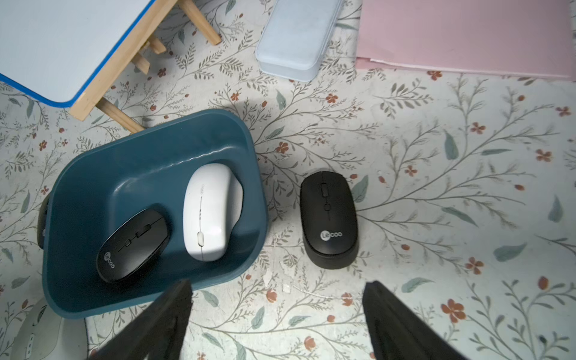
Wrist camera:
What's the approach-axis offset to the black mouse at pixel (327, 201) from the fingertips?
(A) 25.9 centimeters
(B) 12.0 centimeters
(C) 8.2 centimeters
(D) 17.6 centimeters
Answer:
B
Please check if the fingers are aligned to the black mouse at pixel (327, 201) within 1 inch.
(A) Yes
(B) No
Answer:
B
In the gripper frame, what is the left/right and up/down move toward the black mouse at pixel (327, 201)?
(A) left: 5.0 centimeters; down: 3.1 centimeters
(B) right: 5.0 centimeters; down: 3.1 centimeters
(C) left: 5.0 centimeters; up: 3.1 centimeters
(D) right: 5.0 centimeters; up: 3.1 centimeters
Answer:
B
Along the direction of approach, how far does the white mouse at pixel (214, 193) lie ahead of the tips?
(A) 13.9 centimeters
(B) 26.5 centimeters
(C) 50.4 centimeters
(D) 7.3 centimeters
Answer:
A
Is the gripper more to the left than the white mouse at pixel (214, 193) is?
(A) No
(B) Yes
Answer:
A
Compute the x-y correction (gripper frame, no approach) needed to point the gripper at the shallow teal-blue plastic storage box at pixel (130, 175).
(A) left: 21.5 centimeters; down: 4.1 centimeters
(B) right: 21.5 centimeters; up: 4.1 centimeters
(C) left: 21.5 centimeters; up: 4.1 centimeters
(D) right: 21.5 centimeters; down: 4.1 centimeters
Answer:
A
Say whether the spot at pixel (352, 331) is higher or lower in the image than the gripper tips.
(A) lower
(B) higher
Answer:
A
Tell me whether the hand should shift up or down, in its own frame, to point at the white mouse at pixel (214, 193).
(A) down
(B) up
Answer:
A
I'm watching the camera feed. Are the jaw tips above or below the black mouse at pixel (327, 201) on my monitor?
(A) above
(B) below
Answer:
B
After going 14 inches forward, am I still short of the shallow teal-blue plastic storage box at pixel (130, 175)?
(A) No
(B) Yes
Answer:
A
